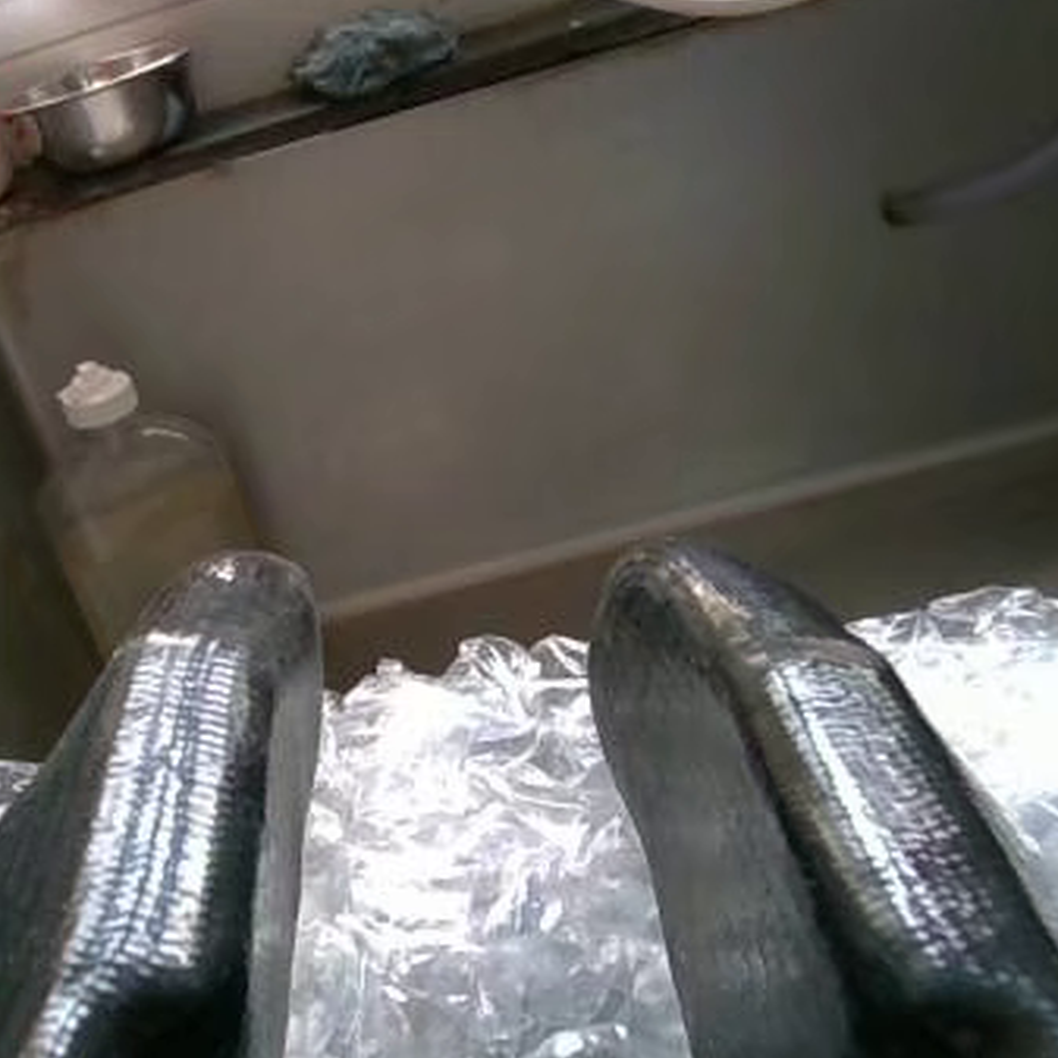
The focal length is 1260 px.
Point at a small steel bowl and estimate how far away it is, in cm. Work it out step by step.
Location: (108, 111)
Endpoints: (42, 135), (188, 86)
Size in pixels = sqrt((188 - 42)^2 + (135 - 86)^2) = 154 px
Actual size: about 6.3 cm
Distance from the camera = focal length * actual size / size in pixels = 1260 * 6.3 / 154 = 51.5 cm
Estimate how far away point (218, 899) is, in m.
0.061
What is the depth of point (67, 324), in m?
0.533
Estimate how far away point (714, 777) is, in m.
0.076
